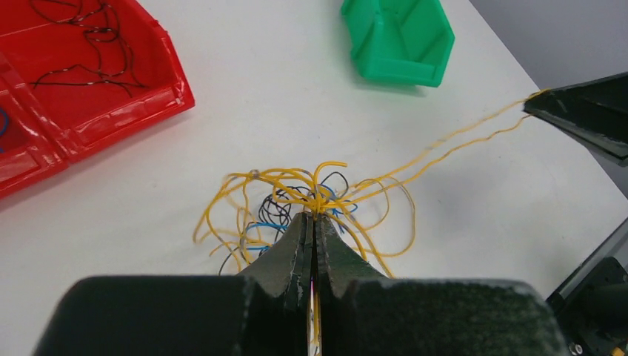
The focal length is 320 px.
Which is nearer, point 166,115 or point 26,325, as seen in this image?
point 26,325

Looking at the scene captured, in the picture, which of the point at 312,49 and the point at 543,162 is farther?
the point at 543,162

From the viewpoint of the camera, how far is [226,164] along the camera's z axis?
1.091 feet

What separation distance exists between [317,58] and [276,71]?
0.223 ft

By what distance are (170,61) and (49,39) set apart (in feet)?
0.47

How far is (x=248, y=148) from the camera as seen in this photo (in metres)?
0.35

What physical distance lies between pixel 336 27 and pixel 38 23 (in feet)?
1.16

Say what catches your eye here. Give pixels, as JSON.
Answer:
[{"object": "black wire", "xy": [100, 60]}]

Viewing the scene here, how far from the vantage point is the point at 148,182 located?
299mm

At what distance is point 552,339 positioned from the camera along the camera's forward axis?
0.097 ft

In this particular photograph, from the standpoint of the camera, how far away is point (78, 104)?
30.2cm

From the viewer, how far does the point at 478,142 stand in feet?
1.56

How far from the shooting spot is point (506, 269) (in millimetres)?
394

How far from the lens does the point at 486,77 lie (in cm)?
55.4

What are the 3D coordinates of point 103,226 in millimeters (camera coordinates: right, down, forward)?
(-184, 39, 272)

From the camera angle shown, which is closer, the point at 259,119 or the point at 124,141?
the point at 124,141

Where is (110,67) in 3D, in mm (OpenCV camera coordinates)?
(-214, -118, 328)

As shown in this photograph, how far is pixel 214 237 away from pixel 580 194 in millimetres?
555
